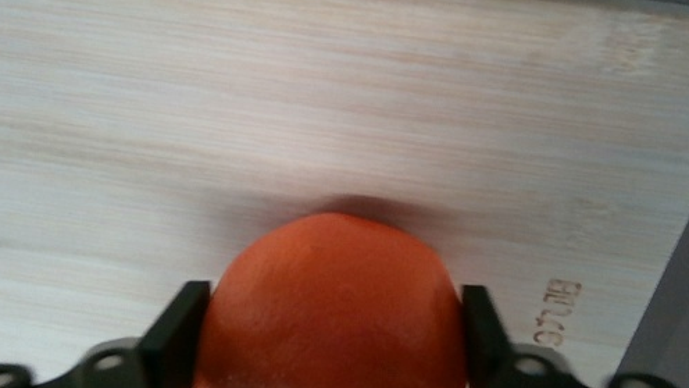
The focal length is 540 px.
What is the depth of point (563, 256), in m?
0.162
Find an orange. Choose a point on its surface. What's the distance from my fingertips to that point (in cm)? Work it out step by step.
Where the fingertips would meet: pixel (335, 323), depth ~ 16.4 cm
Orange: pixel (332, 340), depth ~ 12.1 cm
Forward = object depth - fingertip depth = 12.1 - 16.4 = -4.3 cm
Right of the fingertips ~ 0.2 cm
Down from the fingertips ~ -1.3 cm
Total distance = sqrt(forward**2 + right**2 + down**2) = sqrt((-4.3)**2 + 0.2**2 + (-1.3)**2) = 4.5 cm
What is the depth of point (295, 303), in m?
0.126
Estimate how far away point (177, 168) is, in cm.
16.3
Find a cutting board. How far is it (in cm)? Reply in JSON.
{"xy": [138, 103], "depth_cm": 15.4}
